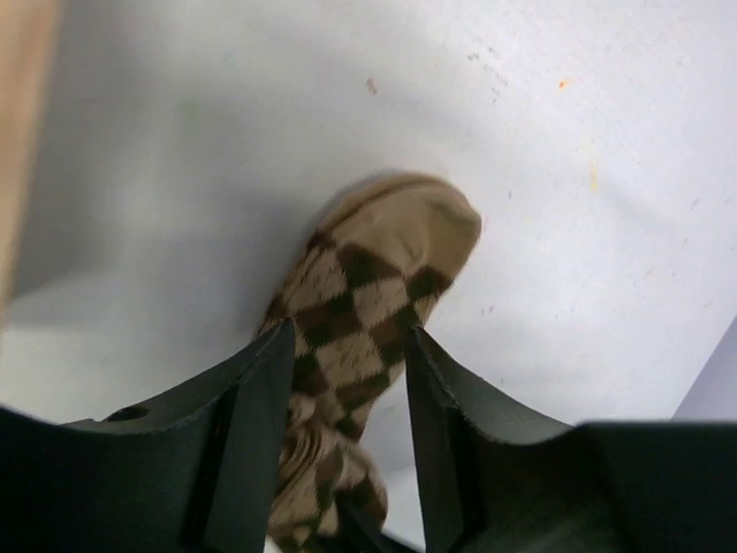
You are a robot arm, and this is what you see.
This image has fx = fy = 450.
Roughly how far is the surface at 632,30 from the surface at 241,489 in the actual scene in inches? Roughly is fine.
11 inches

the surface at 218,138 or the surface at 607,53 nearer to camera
the surface at 218,138

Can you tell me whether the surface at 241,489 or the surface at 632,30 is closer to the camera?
the surface at 241,489

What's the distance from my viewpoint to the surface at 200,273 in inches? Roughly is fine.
6 inches

